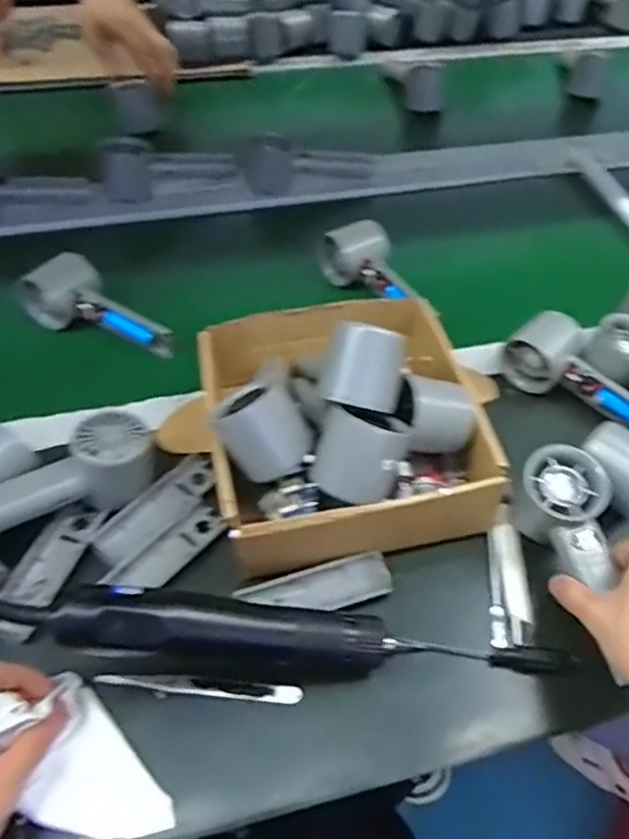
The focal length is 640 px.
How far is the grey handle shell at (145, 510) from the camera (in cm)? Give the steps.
Edge pixels: (98, 557), (211, 466)
Actual size parallel to the image plane ≈ 11.1 cm
Apparent size = √((211 − 98)² + (557 − 466)²) = 145 px
Depth = focal length × actual size / apparent size = 640 × 11.1 / 145 = 49.0 cm
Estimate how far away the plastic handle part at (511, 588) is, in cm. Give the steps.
Edge pixels: (502, 512), (513, 648)
Actual size parallel to the image plane ≈ 10.1 cm
Apparent size = √((513 − 502)² + (648 − 512)²) = 136 px
Depth = focal length × actual size / apparent size = 640 × 10.1 / 136 = 47.5 cm
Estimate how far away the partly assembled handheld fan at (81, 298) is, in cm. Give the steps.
Edge pixels: (51, 258), (167, 358)
Actual size parallel to the image plane ≈ 14.9 cm
Apparent size = √((167 − 51)² + (358 − 258)²) = 153 px
Depth = focal length × actual size / apparent size = 640 × 14.9 / 153 = 62.3 cm
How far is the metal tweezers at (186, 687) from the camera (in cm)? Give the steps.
Edge pixels: (94, 678), (303, 695)
Actual size parallel to the image plane ≈ 13.6 cm
Apparent size = √((303 − 94)² + (695 − 678)²) = 210 px
Depth = focal length × actual size / apparent size = 640 × 13.6 / 210 = 41.4 cm
